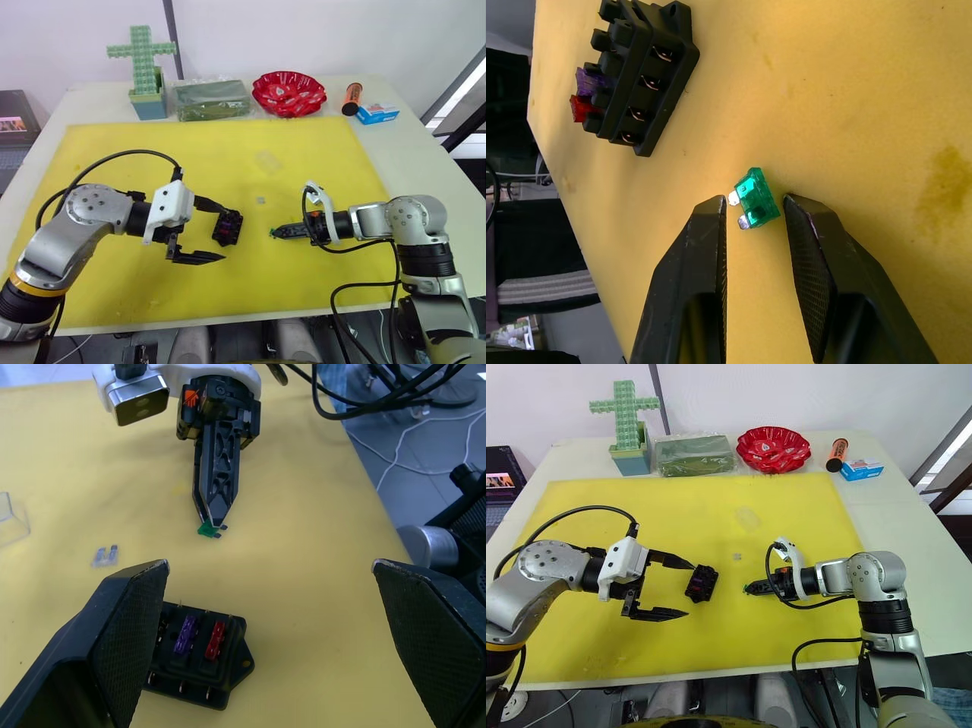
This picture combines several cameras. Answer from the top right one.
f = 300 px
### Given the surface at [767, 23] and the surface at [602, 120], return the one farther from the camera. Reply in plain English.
The surface at [602, 120], it's more distant.

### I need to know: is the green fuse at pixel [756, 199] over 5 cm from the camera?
yep

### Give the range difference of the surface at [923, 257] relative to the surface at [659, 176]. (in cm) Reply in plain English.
About -8.5 cm.

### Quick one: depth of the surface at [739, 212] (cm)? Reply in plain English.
The depth is 11.2 cm.

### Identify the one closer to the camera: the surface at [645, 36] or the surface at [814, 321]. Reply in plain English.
The surface at [814, 321] is nearer.

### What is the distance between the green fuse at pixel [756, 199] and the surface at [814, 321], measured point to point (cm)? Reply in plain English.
Best guess: 4.1 cm.

